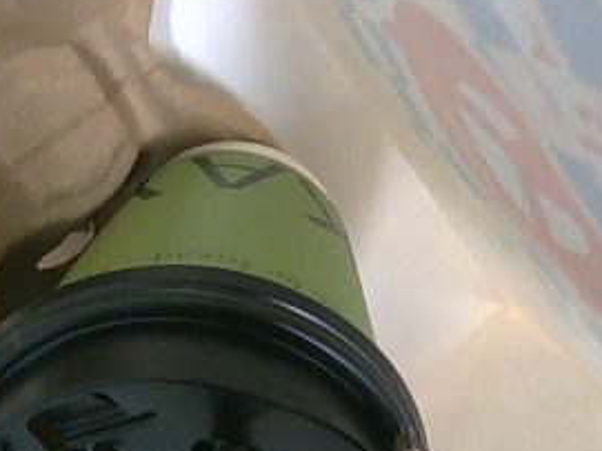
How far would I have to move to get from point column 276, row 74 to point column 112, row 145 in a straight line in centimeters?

around 5.9 cm

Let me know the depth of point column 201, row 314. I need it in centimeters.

around 14.9 cm

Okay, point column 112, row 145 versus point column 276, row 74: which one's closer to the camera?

point column 112, row 145

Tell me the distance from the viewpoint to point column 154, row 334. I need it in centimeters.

around 14.6 cm

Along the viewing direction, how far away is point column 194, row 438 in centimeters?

around 14.2 cm

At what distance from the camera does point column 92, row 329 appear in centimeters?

around 14.9 cm

